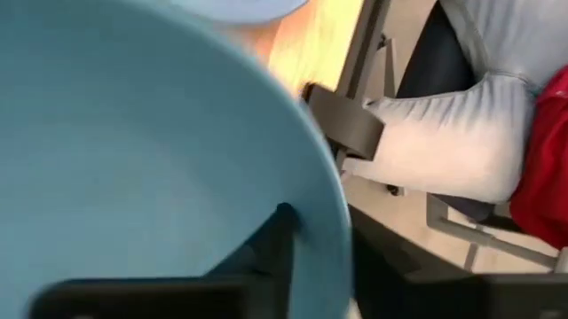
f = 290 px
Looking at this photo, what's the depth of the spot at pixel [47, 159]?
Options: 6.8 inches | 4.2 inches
4.2 inches
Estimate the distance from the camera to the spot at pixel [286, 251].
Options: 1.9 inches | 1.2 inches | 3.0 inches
3.0 inches
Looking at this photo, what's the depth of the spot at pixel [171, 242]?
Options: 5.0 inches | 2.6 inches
5.0 inches
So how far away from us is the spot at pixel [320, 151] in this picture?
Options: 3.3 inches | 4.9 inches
3.3 inches
